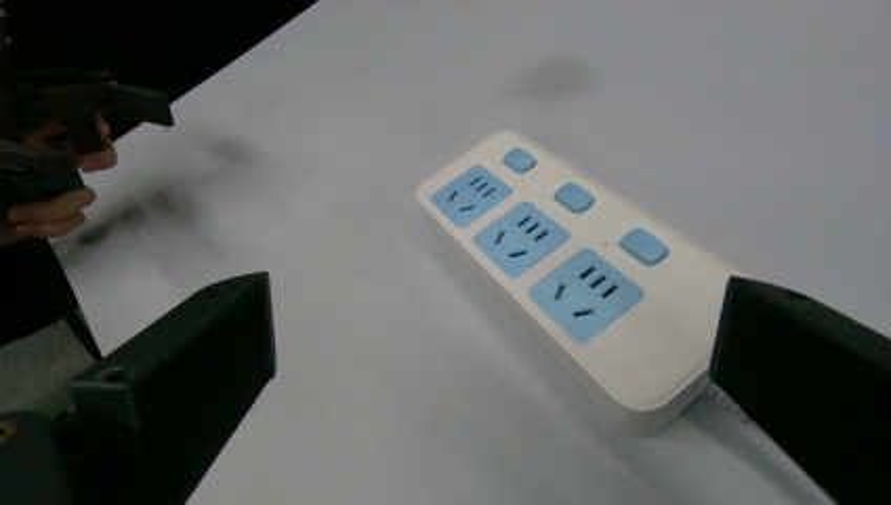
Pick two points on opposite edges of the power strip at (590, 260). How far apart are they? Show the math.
Real size ≈ 7.2 cm
Edge pixels: (527, 321), (643, 210)
Size in the image = sqrt((643 - 527)^2 + (321 - 210)^2) = 161 px
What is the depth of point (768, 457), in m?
0.158
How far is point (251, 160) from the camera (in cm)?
39.5
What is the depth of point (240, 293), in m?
0.083
